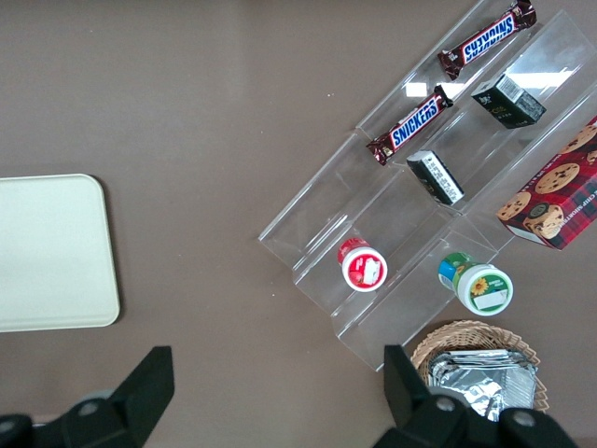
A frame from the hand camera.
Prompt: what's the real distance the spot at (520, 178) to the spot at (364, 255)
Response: 0.304 meters.

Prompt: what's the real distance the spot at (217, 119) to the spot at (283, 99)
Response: 0.105 meters.

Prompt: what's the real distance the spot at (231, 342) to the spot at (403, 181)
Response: 0.389 meters.

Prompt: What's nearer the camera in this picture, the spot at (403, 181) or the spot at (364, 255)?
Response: The spot at (364, 255).

